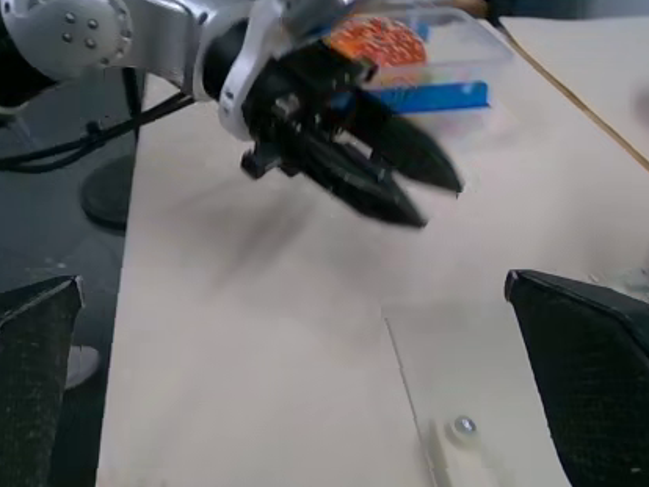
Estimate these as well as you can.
<question>Find which of pixel 598,301 and pixel 362,385 lies farther from the camera.</question>
<answer>pixel 362,385</answer>
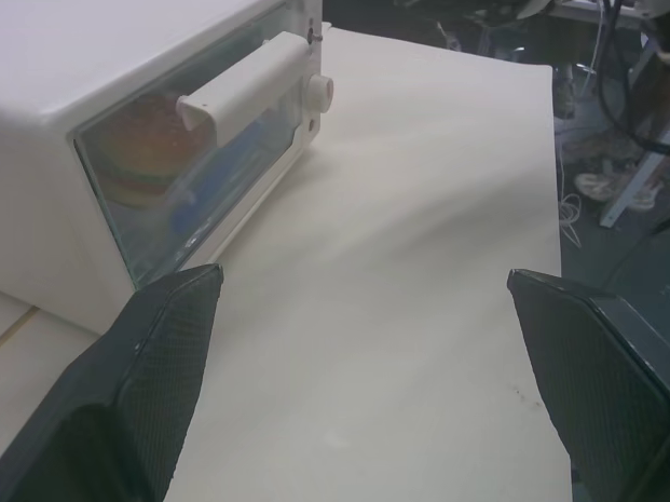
<question>Find which of pixel 489,172 and pixel 327,242 lies farther from the camera.</question>
<answer>pixel 489,172</answer>
